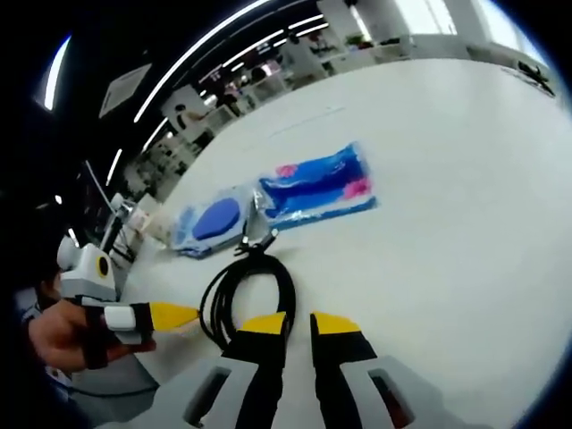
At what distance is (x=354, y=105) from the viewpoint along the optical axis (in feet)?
1.167

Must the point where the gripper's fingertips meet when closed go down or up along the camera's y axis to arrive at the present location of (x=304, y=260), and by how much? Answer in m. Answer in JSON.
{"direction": "up", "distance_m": 0.020}

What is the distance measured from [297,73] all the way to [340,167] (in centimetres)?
280.0

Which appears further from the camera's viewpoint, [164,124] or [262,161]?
[164,124]

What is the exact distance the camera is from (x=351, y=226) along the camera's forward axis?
175 mm

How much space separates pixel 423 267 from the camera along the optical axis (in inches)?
4.64

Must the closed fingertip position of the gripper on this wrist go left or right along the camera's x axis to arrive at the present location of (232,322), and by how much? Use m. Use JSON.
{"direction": "left", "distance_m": 0.074}

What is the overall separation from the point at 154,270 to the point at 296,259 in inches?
14.67

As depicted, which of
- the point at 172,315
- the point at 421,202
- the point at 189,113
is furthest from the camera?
the point at 189,113

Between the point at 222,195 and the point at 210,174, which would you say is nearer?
the point at 222,195

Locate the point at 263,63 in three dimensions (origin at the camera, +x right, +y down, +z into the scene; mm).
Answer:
(-505, -2556, 2183)

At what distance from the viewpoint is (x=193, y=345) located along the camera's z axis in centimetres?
16.8

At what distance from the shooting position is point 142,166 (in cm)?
358.0

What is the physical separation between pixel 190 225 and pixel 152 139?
520.5cm

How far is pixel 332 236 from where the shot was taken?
0.178 metres

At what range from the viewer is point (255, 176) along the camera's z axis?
0.340 metres

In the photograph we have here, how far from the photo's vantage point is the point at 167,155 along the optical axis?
12.332ft

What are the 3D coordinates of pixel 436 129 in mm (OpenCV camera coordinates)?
(208, -138, 194)

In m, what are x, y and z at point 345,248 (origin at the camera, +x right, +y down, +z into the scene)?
(0.045, 0.023, 0.163)

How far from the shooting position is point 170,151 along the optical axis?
12.274 feet

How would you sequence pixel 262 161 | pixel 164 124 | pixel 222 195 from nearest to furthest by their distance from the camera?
pixel 222 195, pixel 262 161, pixel 164 124

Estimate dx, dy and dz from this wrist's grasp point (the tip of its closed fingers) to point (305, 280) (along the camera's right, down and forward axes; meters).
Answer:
(-0.002, -0.004, 0.036)

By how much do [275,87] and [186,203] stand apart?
2.353 m

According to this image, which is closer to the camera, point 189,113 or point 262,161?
point 262,161

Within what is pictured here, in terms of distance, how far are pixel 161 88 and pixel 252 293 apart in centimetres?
525.1

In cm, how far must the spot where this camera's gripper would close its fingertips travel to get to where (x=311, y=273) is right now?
3.9

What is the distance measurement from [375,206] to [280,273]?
0.365ft
